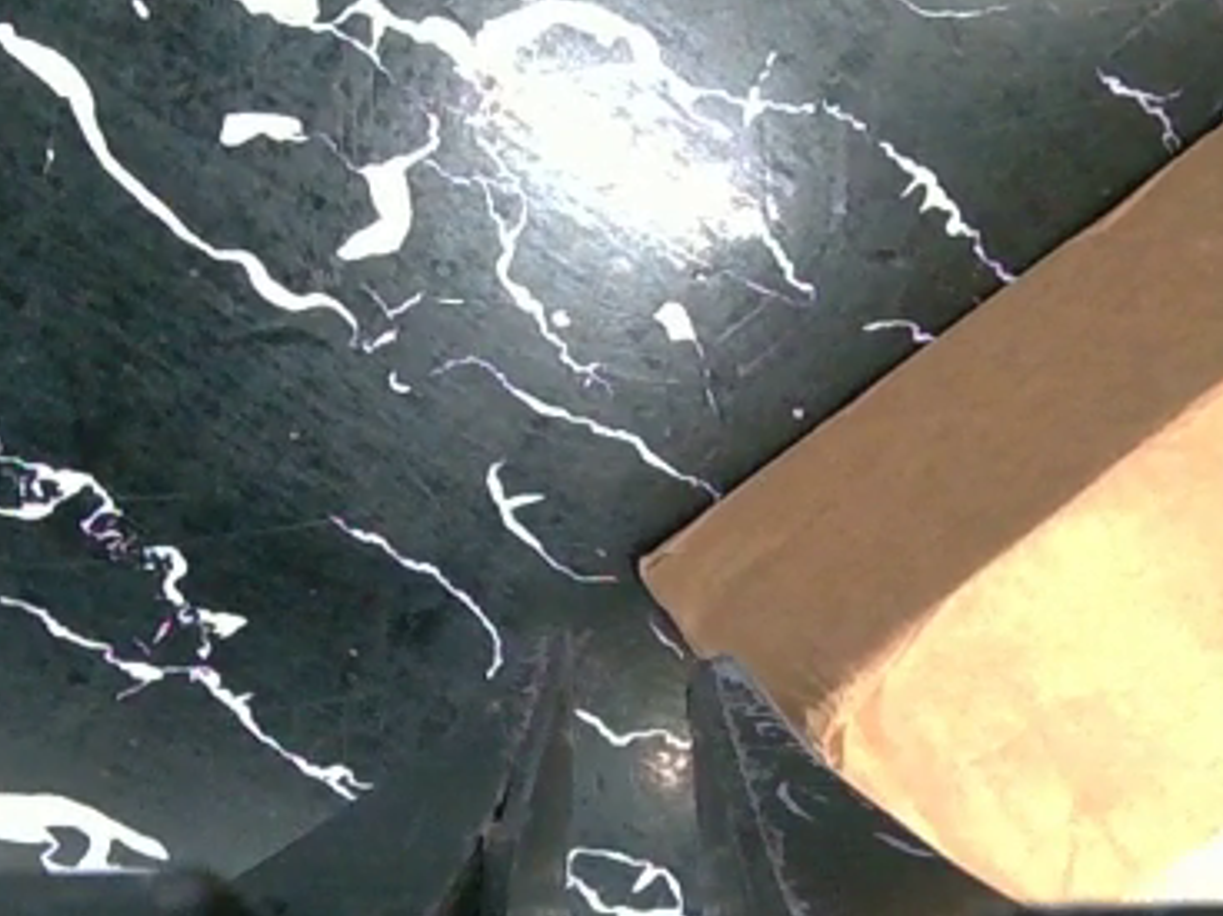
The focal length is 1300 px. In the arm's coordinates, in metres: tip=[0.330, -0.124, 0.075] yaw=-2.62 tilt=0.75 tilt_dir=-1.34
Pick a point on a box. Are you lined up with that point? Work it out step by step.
Box: at (1154, 587)
Going straight down, the gripper lands at: (543, 572)
Gap right in the image: about 0.059 m
Gap up in the image: about 0.011 m
Image right, in the arm's axes = (cos(yaw), sin(yaw)) = (cos(-2.62), sin(-2.62)) = (-0.867, -0.498)
Image up, in the arm's axes = (-sin(yaw), cos(yaw)) = (0.498, -0.867)
Move = gap right * image right + gap up * image up = 0.059 * (-0.867, -0.498) + 0.011 * (0.498, -0.867) = (-0.046, -0.039) m
Goal = tip + move = (0.330, -0.124) + (-0.046, -0.039) = (0.284, -0.163) m
Length of the move = sqrt((-0.046)^2 + (-0.039)^2) = 0.060 m
Lined up (within 0.02 m)? 0.060 >= 0.02, so no
